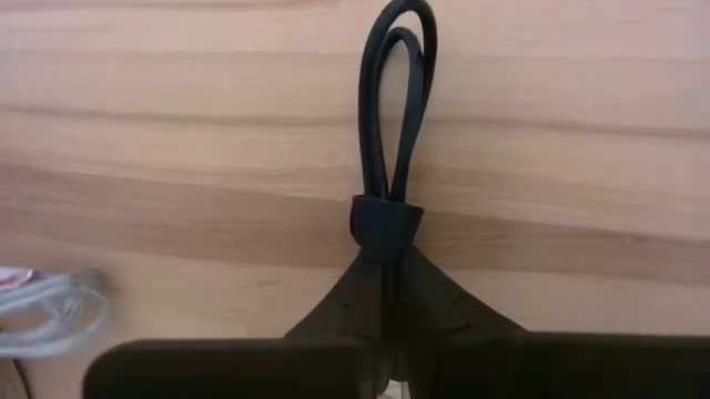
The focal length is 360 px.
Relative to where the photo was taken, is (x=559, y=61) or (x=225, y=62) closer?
(x=559, y=61)

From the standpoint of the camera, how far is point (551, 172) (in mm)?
98

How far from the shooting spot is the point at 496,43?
0.10 meters

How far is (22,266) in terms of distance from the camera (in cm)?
14.3

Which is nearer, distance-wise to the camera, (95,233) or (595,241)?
(595,241)

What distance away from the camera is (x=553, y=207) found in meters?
0.10

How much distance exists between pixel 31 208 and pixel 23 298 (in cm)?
3.9

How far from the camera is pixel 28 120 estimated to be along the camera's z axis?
13.6cm

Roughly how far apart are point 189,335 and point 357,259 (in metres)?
0.07

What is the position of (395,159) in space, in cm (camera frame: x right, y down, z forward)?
(1.3, -1.3, 10.7)

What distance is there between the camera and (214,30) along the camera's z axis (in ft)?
0.38

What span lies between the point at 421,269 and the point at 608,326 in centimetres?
5.7

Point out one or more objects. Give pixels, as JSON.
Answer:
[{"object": "black band", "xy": [387, 144]}]

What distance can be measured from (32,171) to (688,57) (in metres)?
0.21

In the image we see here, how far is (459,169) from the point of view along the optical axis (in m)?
0.10

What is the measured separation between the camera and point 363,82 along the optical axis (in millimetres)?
97

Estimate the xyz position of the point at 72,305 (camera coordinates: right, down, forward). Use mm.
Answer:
(-100, 37, 127)
